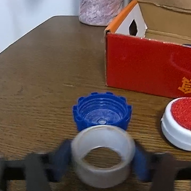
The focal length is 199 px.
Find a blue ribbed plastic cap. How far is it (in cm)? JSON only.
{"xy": [102, 113], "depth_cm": 18.7}
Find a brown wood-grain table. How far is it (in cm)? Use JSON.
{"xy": [17, 88], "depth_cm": 24.5}
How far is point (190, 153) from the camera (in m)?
0.164
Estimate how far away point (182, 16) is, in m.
0.364
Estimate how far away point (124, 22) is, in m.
0.258
